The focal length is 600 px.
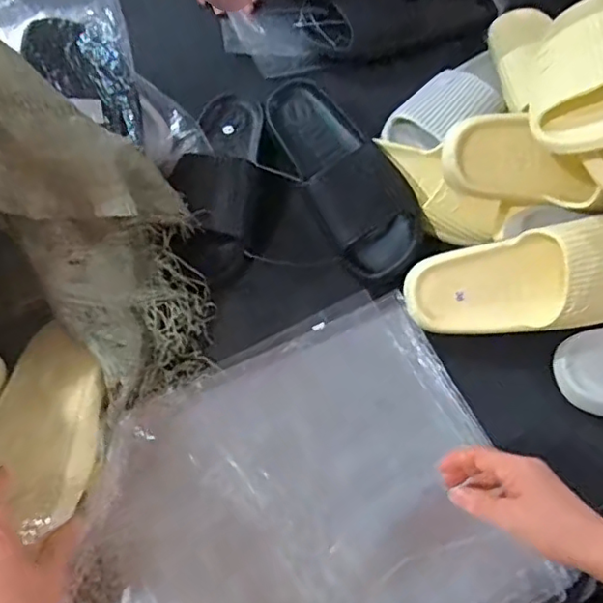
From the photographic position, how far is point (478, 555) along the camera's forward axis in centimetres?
52.0

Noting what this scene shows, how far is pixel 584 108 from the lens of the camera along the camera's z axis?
1.810 feet

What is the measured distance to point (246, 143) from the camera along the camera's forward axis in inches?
28.83

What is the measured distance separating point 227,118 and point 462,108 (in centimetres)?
29.1

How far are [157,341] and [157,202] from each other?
0.471 ft

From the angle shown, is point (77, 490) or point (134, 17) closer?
point (77, 490)

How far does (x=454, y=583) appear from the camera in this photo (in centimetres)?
51.0

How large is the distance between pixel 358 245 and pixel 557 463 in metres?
0.302

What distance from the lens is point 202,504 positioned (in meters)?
0.527

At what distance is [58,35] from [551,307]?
1.803 ft

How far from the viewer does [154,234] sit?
613 mm

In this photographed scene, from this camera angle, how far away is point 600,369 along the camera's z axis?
0.590 metres

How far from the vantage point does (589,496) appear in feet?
1.942

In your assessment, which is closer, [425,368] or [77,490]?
[77,490]

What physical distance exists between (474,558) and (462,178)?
14.57 inches

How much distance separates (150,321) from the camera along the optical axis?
1.899 ft

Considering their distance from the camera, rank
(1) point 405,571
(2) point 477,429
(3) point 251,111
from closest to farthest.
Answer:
(1) point 405,571 → (2) point 477,429 → (3) point 251,111

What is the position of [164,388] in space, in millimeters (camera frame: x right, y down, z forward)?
(-132, 84, 577)

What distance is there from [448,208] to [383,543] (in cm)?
36.2

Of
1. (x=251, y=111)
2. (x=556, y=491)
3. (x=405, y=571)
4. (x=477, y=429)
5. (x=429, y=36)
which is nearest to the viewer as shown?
(x=556, y=491)

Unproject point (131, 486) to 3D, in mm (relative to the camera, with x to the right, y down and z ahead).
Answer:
(-149, 162, 524)

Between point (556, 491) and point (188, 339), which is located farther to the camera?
point (188, 339)

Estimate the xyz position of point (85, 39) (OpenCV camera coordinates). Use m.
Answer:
(-0.219, -0.266, 0.606)
